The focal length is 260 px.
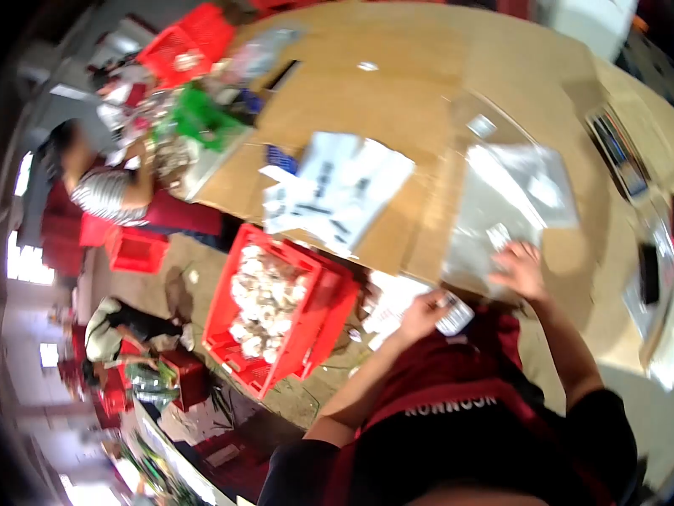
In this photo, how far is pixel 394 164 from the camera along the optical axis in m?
0.594

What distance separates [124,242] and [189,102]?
226.0cm

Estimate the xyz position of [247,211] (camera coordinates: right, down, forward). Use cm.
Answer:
(-29.0, -13.2, 79.6)

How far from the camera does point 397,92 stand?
660 millimetres

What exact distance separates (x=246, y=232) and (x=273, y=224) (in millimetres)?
426

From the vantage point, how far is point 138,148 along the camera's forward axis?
929 millimetres

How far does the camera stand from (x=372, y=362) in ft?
1.323

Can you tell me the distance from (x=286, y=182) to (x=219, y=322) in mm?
800

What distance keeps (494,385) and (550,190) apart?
45.0 centimetres

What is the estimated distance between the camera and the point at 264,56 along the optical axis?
3.177ft

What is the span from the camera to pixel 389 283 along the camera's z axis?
49.06 inches

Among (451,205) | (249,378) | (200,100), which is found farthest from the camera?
(249,378)

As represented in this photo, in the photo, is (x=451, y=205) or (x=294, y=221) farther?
(x=294, y=221)

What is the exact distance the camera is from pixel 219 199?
2.778ft

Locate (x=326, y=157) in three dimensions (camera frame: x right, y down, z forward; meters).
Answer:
(-0.031, -0.259, 0.668)

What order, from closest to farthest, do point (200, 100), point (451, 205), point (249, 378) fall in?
1. point (451, 205)
2. point (200, 100)
3. point (249, 378)

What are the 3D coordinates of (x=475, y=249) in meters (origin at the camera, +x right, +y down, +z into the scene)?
(0.294, -0.007, 0.497)

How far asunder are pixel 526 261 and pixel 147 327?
2.444 m

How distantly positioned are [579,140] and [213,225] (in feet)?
5.616

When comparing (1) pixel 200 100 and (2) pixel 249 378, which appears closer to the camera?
(1) pixel 200 100

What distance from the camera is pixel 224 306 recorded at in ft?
3.696

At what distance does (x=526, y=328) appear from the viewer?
107.7 cm
